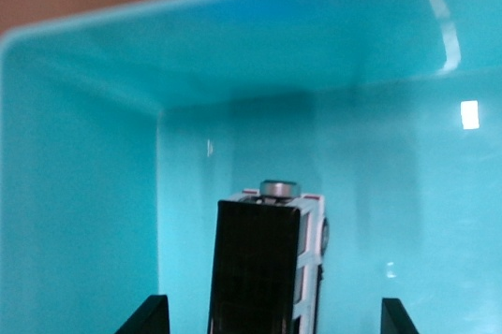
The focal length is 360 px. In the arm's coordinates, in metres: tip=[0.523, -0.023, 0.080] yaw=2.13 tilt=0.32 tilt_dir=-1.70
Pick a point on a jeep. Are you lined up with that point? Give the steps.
Jeep: at (268, 284)
Spot straight below the gripper: (282, 301)
Offset right in the picture ≈ -0.007 m
Offset up in the picture ≈ 0.008 m
Picture right, in the arm's axes = (cos(yaw), sin(yaw)) = (cos(2.13), sin(2.13)) = (-0.531, 0.848)
Picture up, in the arm's axes = (-sin(yaw), cos(yaw)) = (-0.848, -0.531)
Move = offset right × picture right + offset up × picture up = -0.007 × (-0.531, 0.848) + 0.008 × (-0.848, -0.531) = (-0.003, -0.010) m
Goal = tip + move = (0.523, -0.023) + (-0.003, -0.010) = (0.520, -0.033) m
Length of the move = √((-0.003)² + (-0.010)²) = 0.010 m
Lined up (within 0.02 m)? 0.010 < 0.02, so yes
